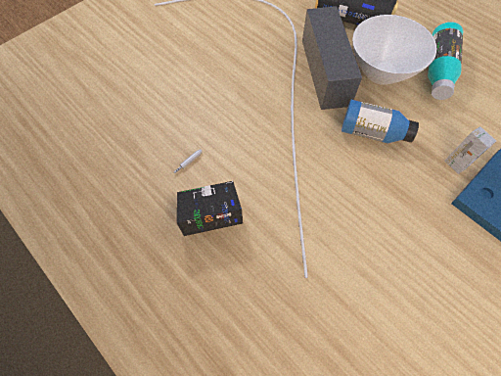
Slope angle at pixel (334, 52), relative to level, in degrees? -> 0
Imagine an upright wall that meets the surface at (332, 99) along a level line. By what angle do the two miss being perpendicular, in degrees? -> 90
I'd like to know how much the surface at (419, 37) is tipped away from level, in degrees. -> 67
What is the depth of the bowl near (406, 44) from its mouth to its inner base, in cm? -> 6.0
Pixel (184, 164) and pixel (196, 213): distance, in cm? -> 10.0
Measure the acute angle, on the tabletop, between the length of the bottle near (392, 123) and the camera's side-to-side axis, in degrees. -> 18
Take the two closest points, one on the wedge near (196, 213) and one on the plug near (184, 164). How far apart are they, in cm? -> 2.8
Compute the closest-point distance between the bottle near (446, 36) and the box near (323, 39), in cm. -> 12.0
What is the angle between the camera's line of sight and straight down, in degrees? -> 26
